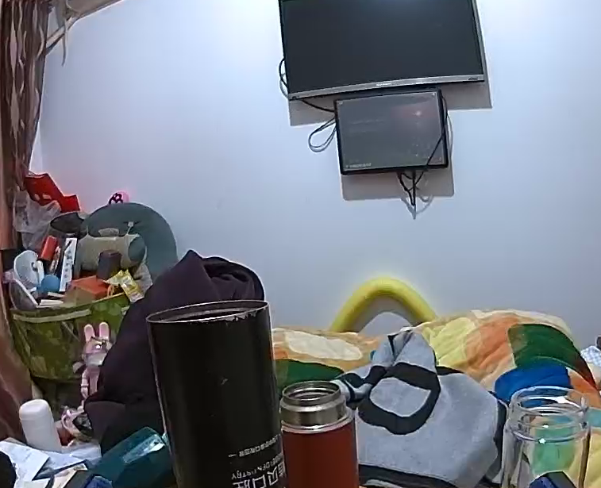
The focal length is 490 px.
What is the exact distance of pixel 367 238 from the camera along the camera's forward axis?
6.200 feet

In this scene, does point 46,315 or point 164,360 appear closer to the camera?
point 164,360

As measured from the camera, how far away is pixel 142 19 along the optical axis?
81.60 inches

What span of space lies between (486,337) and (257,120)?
133.1cm

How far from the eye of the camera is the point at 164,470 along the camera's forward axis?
0.400 m

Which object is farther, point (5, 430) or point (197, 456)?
point (5, 430)

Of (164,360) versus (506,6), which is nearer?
(164,360)

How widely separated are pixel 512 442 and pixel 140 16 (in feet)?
7.683

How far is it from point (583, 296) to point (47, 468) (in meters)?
1.820

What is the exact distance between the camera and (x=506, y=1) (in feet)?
5.316

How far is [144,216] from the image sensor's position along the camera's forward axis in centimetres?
205.2

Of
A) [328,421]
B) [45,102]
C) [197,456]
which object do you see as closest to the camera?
[197,456]

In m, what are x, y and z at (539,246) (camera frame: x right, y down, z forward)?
(0.887, -0.021, 1.688)

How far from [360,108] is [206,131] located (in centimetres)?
66.7

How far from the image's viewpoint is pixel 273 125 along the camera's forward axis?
1.947 metres

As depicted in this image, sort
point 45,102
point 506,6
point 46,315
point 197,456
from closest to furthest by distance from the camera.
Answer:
point 197,456
point 506,6
point 46,315
point 45,102

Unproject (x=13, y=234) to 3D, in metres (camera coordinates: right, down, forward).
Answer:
(-1.356, -0.104, 2.053)

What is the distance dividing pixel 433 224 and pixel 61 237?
5.245ft

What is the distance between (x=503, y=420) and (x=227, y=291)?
2.624 ft

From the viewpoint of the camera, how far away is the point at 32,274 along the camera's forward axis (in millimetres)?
1951

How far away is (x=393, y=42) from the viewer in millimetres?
1710

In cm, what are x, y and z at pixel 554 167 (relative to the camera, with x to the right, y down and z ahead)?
(92.9, -32.2, 164.2)

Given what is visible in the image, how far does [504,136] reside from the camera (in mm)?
1690
